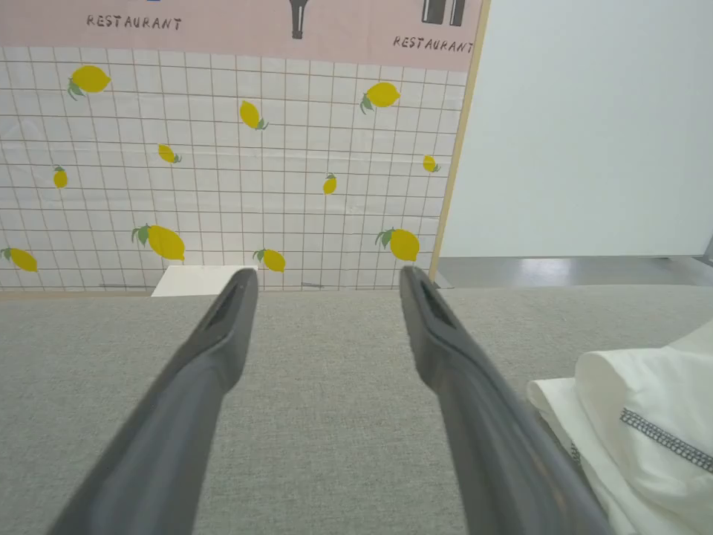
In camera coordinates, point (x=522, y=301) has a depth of 442 mm.
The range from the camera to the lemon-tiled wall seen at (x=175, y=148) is 753 mm.
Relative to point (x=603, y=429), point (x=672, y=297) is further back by 243 mm.
